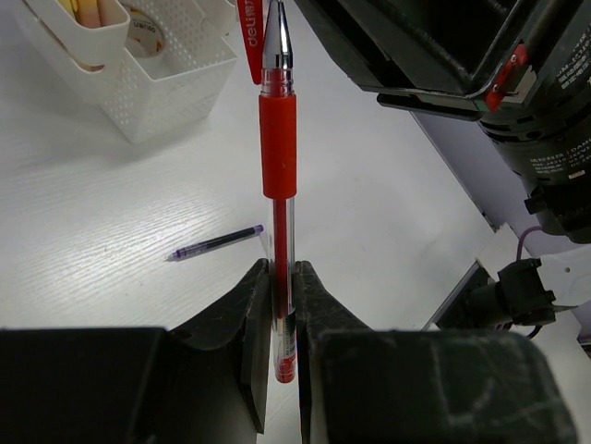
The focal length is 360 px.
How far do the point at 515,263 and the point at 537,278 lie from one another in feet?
0.127

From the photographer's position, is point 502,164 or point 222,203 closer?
point 222,203

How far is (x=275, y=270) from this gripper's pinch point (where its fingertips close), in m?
0.026

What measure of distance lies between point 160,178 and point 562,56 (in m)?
0.369

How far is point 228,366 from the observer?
6.5 cm

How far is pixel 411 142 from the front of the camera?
723 millimetres

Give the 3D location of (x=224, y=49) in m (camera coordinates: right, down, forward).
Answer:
(-0.082, -0.199, 0.402)

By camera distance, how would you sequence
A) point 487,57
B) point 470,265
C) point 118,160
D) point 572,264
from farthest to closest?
point 470,265 → point 572,264 → point 118,160 → point 487,57

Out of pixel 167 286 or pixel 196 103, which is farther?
pixel 196 103

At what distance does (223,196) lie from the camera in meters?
0.432

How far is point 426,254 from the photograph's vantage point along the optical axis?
0.594m

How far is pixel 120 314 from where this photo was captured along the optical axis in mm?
319

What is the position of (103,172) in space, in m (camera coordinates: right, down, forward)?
(-0.199, -0.056, 0.367)

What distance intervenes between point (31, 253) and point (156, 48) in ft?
0.911

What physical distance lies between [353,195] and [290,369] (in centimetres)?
44.2

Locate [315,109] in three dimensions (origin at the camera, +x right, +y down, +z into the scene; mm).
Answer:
(29, -196, 602)

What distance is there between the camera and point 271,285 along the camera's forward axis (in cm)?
13.1

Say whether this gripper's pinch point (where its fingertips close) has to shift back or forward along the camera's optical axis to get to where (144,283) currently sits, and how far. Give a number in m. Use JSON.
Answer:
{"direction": "forward", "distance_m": 0.192}

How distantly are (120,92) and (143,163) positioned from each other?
7.4 cm

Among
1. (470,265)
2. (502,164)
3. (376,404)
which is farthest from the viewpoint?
(502,164)

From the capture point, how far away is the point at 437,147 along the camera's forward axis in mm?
823

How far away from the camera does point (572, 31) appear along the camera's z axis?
4.49 inches

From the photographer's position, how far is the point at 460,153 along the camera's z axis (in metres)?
0.795

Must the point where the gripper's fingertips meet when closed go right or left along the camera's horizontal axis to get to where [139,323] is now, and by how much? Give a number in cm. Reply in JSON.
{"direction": "left", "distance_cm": 13.7}

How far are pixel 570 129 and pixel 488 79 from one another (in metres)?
0.088

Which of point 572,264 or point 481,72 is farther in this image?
point 572,264

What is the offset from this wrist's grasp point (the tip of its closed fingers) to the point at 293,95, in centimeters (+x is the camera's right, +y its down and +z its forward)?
(0.5, -5.2, -5.2)
